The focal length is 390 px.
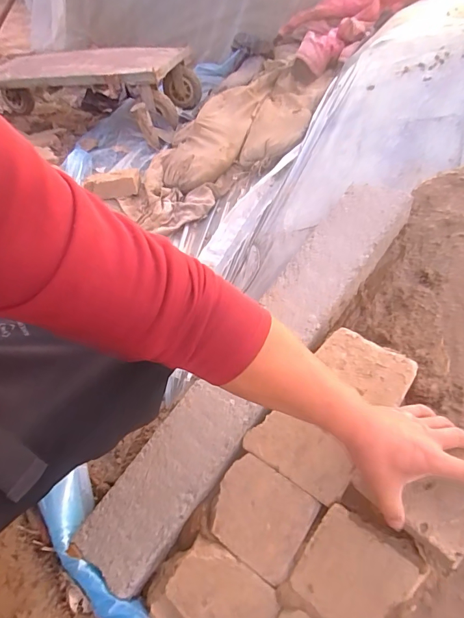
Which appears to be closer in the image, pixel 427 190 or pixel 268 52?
pixel 427 190

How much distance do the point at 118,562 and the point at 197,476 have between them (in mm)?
151

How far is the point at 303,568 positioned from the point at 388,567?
0.327 feet

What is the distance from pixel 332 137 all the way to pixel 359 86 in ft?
0.621

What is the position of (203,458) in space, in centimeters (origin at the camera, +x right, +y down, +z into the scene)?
(-4.2, 21.5, 56.2)

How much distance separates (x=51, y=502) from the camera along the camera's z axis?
1.904ft

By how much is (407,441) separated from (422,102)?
32.43 inches

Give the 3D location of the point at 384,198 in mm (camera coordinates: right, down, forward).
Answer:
(270, -196, 692)

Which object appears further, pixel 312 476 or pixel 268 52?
pixel 268 52

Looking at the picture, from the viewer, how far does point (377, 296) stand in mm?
667

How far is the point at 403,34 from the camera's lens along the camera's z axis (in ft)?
3.806

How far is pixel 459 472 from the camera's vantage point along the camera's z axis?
415 mm

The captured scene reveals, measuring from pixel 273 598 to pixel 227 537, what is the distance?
86 millimetres

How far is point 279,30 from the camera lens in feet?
5.279

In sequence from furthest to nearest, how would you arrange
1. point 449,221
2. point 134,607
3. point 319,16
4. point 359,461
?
1. point 319,16
2. point 449,221
3. point 134,607
4. point 359,461

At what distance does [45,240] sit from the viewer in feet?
0.733

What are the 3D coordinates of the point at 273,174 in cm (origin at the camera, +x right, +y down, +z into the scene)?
(10.7, -34.6, 100.9)

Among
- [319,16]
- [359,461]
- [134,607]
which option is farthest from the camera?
[319,16]

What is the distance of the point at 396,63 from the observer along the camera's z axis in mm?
1013

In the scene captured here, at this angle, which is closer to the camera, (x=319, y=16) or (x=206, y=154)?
(x=206, y=154)

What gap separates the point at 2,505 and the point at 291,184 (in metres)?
0.846

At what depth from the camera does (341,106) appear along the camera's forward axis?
102.0cm

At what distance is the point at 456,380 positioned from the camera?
1.900ft
